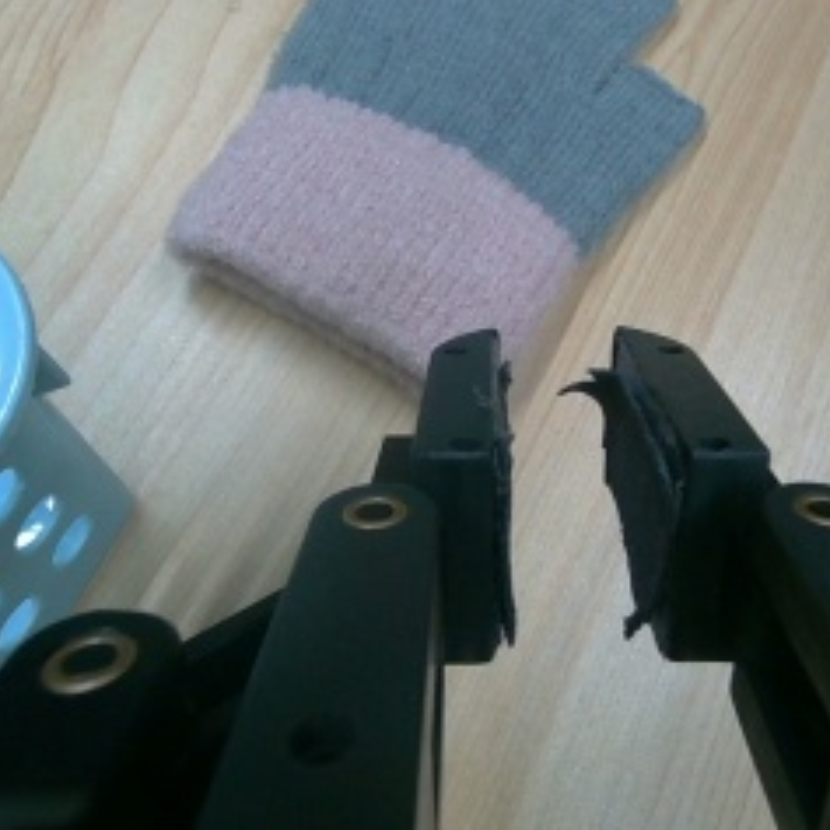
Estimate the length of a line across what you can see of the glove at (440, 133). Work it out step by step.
Actual size: about 9.4 cm
Opposite edges: (287, 36), (603, 237)
Size in the image = sqrt((603 - 287)^2 + (237 - 36)^2) = 375 px
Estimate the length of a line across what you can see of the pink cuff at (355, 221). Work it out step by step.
Actual size: about 8.0 cm
Opposite edges: (222, 150), (540, 321)
Size in the image = sqrt((540 - 222)^2 + (321 - 150)^2) = 361 px
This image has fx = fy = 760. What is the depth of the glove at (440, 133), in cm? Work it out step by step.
Distance = focal length * actual size / size in the image = 760 * 9.4 / 375 = 19.1 cm
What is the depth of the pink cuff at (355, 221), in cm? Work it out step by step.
Distance = focal length * actual size / size in the image = 760 * 8.0 / 361 = 16.8 cm
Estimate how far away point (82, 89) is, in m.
0.19
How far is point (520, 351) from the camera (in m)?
0.17
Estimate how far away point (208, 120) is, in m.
0.19
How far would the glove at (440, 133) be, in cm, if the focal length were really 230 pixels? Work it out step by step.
Distance = focal length * actual size / size in the image = 230 * 9.4 / 375 = 5.8 cm
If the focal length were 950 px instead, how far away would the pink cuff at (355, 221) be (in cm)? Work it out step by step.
Distance = focal length * actual size / size in the image = 950 * 8.0 / 361 = 21.1 cm
